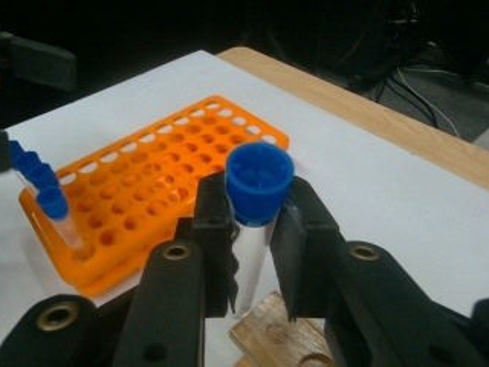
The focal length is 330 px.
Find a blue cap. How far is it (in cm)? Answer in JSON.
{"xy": [260, 168], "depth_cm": 7.2}
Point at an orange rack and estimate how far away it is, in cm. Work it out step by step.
Pixel: (129, 185)
Edges: (46, 251), (267, 124)
Apparent span = sqrt((267 - 46)^2 + (251 - 124)^2) = 255 px
True span: about 24.0 cm
Depth = focal length * true span / apparent span = 330 * 24.0 / 255 = 31.1 cm
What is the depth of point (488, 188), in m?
0.367
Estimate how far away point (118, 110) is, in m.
0.481
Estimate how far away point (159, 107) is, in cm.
48.0
